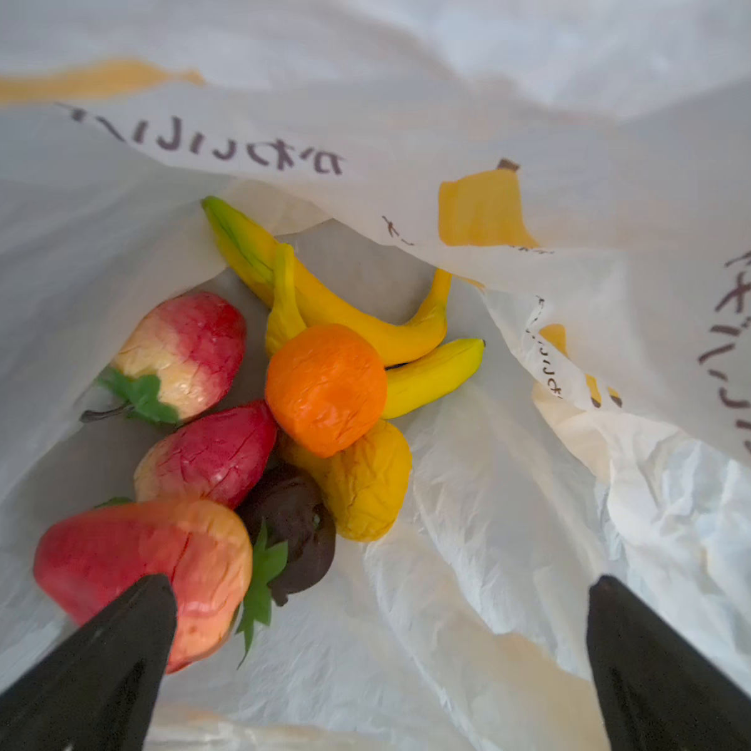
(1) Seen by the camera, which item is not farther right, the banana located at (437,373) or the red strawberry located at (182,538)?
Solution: the red strawberry
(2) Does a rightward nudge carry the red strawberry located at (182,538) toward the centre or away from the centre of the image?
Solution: toward the centre
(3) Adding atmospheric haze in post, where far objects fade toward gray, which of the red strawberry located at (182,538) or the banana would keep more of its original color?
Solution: the red strawberry
